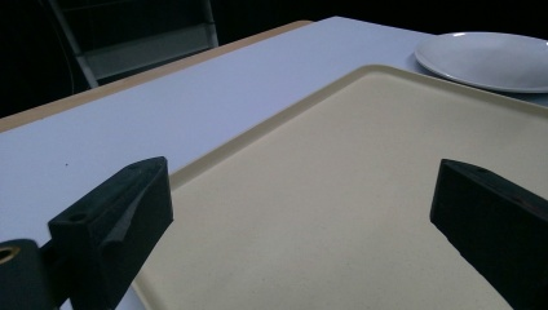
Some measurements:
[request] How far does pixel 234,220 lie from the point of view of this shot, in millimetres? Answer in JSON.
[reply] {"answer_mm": 212}
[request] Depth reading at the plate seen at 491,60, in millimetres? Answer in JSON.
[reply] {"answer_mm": 399}
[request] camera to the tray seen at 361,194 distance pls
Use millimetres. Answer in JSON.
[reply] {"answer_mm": 225}
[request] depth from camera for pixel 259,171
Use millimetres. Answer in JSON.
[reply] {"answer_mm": 253}
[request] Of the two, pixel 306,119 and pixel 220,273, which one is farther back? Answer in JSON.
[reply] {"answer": "pixel 306,119"}
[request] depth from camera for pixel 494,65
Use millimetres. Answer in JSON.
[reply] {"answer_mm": 387}
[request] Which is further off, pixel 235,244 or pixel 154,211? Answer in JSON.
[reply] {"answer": "pixel 235,244"}
